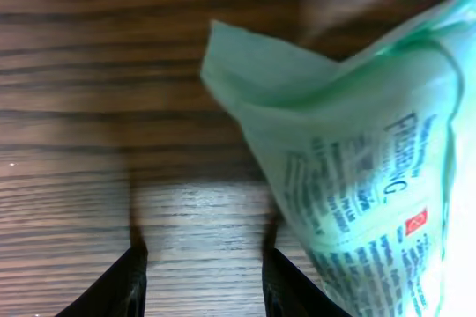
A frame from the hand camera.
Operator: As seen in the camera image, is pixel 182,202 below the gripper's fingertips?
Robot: No.
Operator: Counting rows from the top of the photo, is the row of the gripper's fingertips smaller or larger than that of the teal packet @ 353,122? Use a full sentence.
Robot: The row number is larger for the gripper's fingertips.
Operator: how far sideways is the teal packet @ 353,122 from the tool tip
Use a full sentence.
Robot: Laterally, the teal packet @ 353,122 lies away from the gripper tips by 35 mm to the right.
